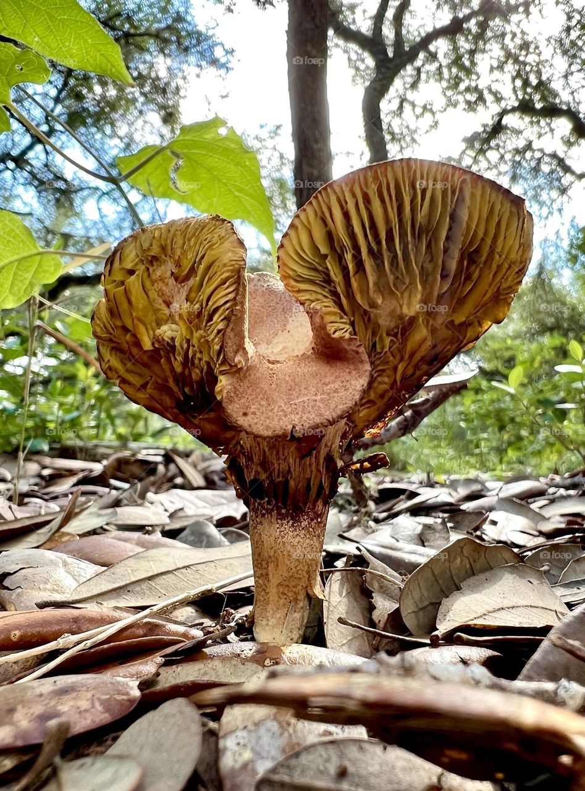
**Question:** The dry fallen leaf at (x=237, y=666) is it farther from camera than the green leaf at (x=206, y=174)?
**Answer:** No

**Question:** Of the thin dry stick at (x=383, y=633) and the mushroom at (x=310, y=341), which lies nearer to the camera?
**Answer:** The thin dry stick

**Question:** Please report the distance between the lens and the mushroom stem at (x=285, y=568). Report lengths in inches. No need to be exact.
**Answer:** 8 in

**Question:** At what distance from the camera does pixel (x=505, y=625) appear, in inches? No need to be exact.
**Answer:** 7 in

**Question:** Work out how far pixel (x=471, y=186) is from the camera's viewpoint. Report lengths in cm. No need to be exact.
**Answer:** 18 cm

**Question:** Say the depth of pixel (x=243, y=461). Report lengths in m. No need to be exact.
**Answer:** 0.21 m

